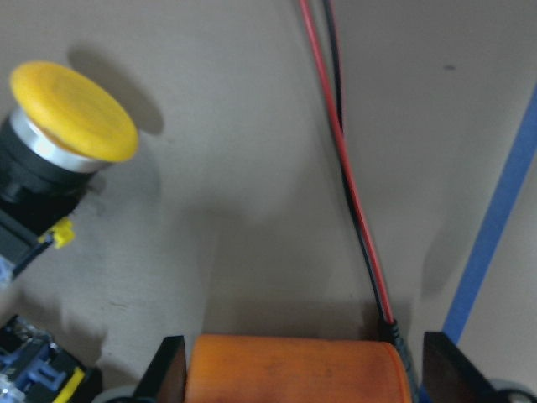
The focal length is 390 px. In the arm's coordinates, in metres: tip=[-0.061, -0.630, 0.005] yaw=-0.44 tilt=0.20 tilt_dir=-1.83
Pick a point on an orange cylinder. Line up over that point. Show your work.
Orange cylinder: pixel (294, 369)
Spot straight below the gripper: (300, 342)
Offset right in the image ≈ -0.004 m
Offset up in the image ≈ 0.002 m
Image right, in the arm's axes = (cos(yaw), sin(yaw)) = (cos(-0.44), sin(-0.44)) = (0.905, -0.426)
Image up, in the arm's axes = (-sin(yaw), cos(yaw)) = (0.426, 0.905)
Move = offset right × image right + offset up × image up = -0.004 × (0.905, -0.426) + 0.002 × (0.426, 0.905) = (-0.003, 0.004) m
Goal = tip + move = (-0.061, -0.630) + (-0.003, 0.004) = (-0.064, -0.626) m
Length of the move = √((-0.003)² + 0.004²) = 0.005 m
Lined up already (within 0.02 m)? 0.005 < 0.02, so yes
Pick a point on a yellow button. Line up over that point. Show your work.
Yellow button: pixel (70, 113)
Spot straight below the gripper: (300, 342)
Offset right in the image ≈ -0.066 m
Offset up in the image ≈ 0.096 m
Image right, in the arm's axes = (cos(yaw), sin(yaw)) = (cos(-0.44), sin(-0.44)) = (0.905, -0.426)
Image up, in the arm's axes = (-sin(yaw), cos(yaw)) = (0.426, 0.905)
Move = offset right × image right + offset up × image up = -0.066 × (0.905, -0.426) + 0.096 × (0.426, 0.905) = (-0.019, 0.115) m
Goal = tip + move = (-0.061, -0.630) + (-0.019, 0.115) = (-0.080, -0.515) m
Length of the move = √((-0.019)² + 0.115²) = 0.117 m
Lined up already (within 0.02 m)? 0.117 ≥ 0.02, so no
